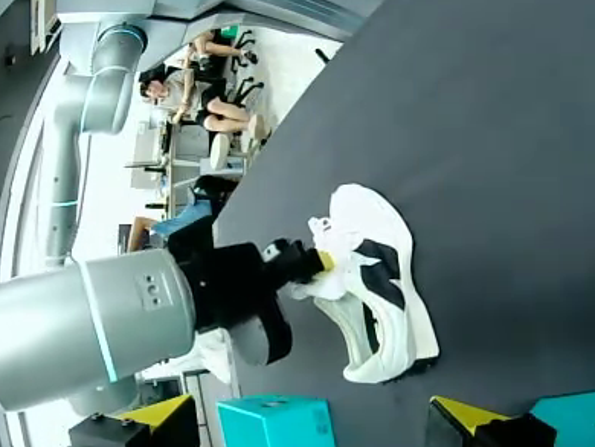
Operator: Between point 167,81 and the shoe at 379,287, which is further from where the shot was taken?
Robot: point 167,81
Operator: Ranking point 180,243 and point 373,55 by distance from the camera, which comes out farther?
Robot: point 180,243
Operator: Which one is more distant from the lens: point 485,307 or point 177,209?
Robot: point 177,209
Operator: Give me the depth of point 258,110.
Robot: about 10.2 ft
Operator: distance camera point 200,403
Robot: about 9.3 ft
